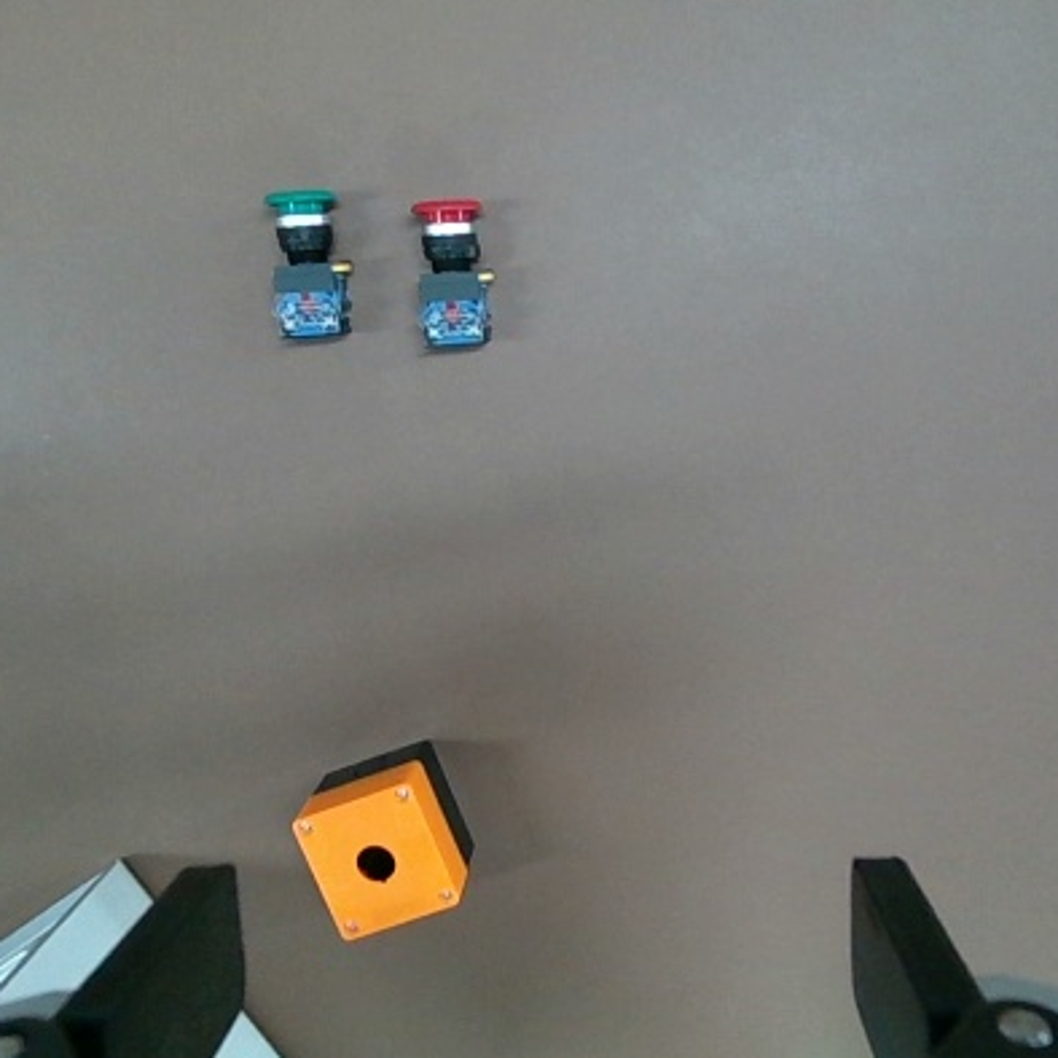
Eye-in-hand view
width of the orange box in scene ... 87 mm
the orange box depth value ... 581 mm
